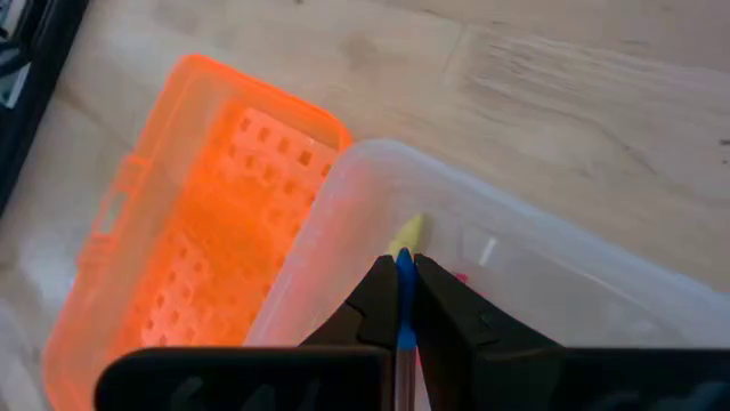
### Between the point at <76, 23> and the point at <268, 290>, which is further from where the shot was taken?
the point at <76, 23>

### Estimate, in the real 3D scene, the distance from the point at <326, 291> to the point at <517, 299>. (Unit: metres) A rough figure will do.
roughly 0.08 meters

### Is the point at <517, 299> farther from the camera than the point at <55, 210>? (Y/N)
N

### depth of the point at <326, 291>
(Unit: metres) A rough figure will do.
roughly 0.16 meters

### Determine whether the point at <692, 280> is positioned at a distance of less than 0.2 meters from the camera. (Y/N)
Y

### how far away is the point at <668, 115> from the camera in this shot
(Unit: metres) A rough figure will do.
roughly 0.12 meters

